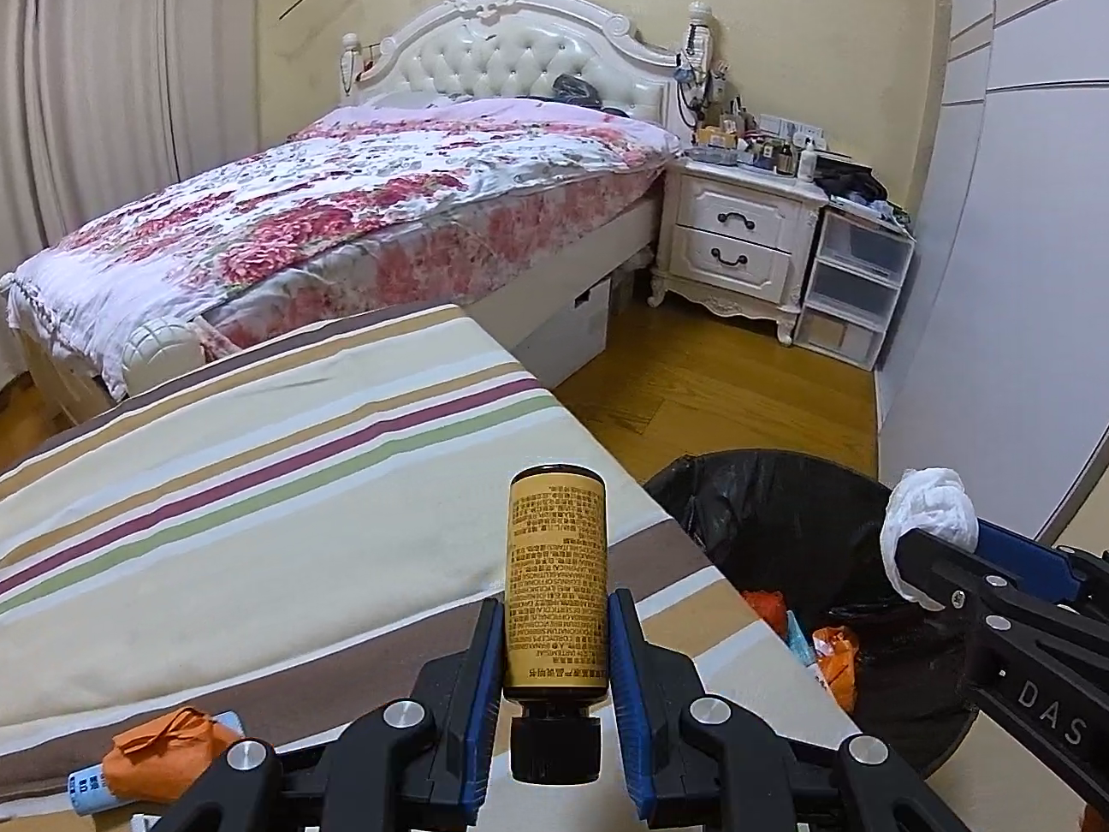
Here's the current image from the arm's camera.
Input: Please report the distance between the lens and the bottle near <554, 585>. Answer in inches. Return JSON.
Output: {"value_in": 4}
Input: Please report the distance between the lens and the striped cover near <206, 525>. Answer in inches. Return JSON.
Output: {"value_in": 9}
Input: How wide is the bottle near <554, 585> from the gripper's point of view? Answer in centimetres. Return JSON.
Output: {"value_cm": 2}
